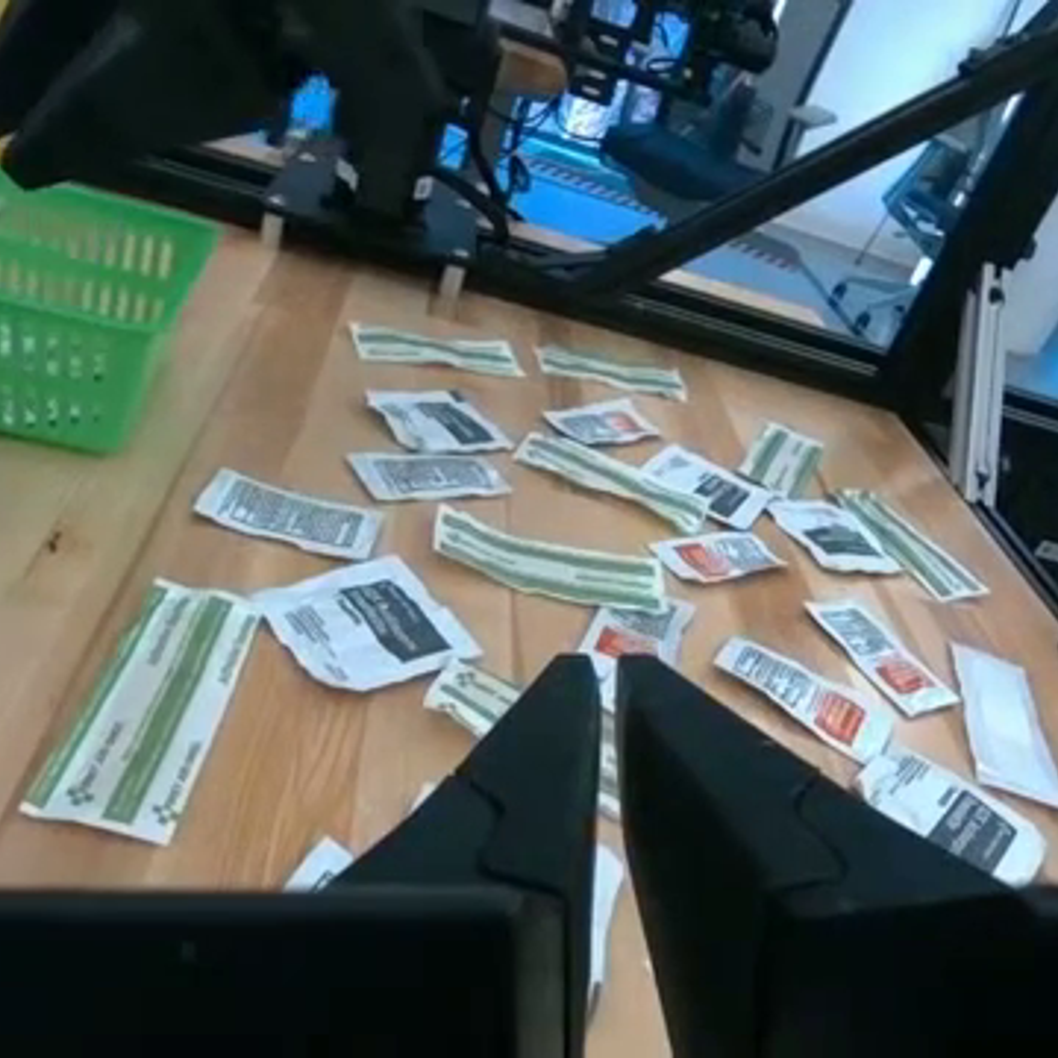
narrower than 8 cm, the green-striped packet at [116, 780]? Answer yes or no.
yes
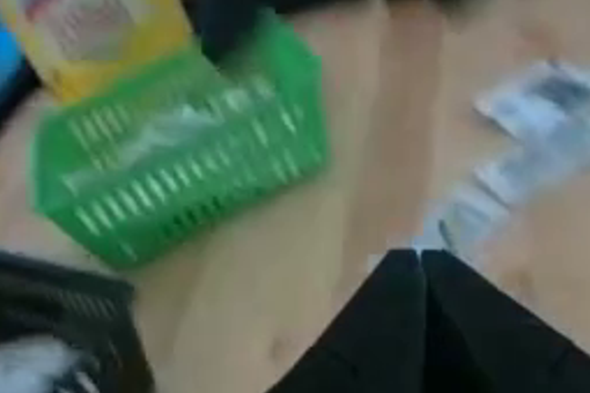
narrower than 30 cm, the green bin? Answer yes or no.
yes
